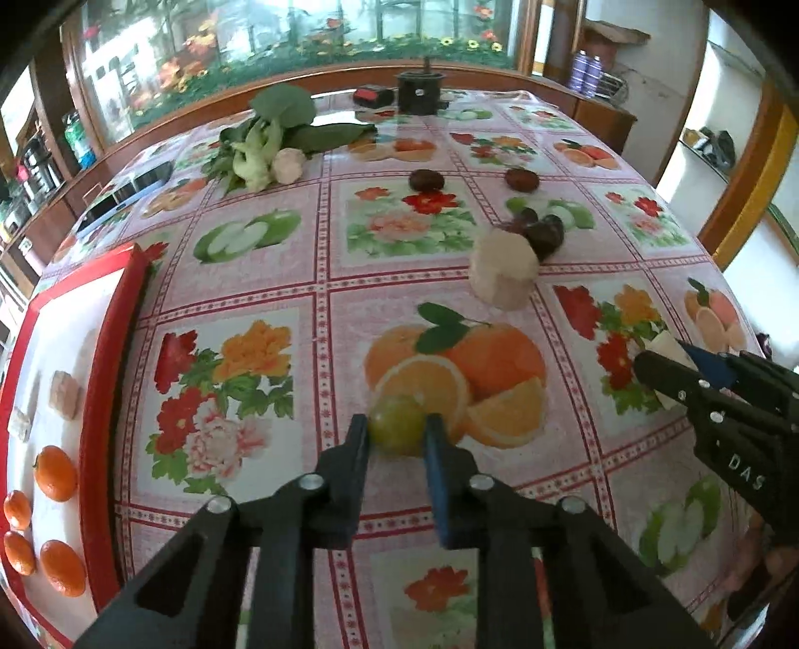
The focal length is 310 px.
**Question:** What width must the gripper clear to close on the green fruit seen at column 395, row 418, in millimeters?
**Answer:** I'd put it at 21 mm.

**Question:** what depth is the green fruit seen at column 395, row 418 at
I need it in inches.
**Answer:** About 4.3 in.

